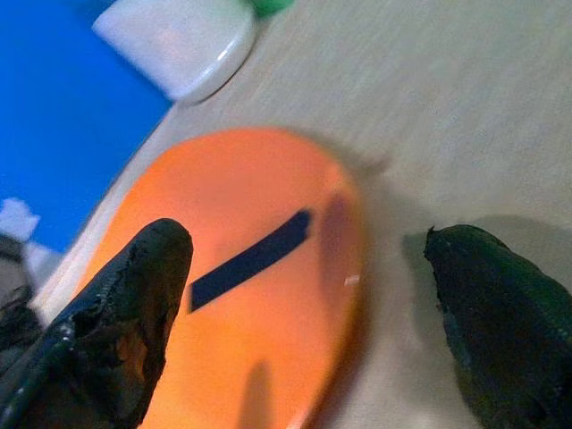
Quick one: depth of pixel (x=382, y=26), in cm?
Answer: 20cm
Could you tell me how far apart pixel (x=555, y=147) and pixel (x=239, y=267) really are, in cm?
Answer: 13cm
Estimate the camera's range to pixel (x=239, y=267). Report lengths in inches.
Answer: 7in
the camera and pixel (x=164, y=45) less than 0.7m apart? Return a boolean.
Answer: true
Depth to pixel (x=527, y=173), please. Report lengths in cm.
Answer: 11cm
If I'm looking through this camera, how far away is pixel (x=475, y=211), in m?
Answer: 0.11m
